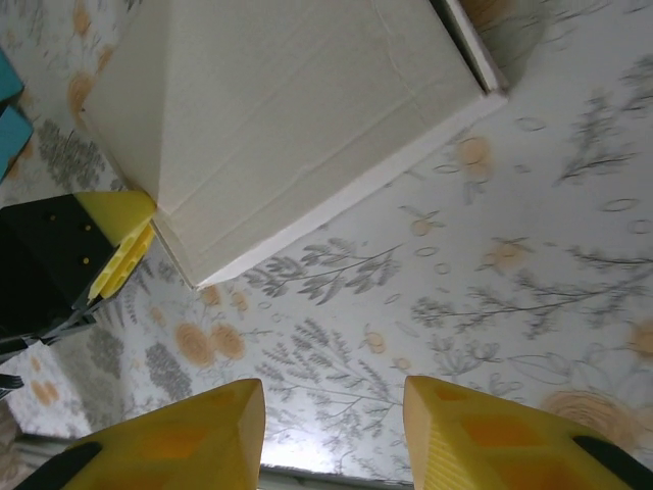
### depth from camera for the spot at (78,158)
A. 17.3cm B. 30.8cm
B

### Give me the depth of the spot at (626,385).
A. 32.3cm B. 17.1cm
B

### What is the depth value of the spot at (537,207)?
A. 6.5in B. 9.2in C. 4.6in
A

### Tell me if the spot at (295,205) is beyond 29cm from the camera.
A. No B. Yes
A

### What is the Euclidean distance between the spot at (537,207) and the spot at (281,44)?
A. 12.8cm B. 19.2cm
A

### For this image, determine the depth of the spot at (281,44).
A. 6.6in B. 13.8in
A

